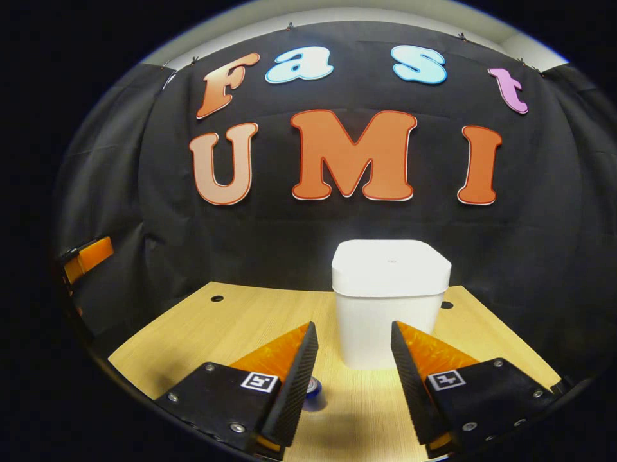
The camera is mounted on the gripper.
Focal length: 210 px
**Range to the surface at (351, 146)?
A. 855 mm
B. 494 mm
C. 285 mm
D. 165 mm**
B.

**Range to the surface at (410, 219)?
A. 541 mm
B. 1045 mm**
A.

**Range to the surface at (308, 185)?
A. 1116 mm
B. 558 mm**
B.

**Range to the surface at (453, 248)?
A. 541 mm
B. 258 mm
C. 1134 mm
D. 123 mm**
A.

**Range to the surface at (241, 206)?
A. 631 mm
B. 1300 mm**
A.

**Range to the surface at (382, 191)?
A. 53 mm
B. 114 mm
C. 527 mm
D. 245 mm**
C.

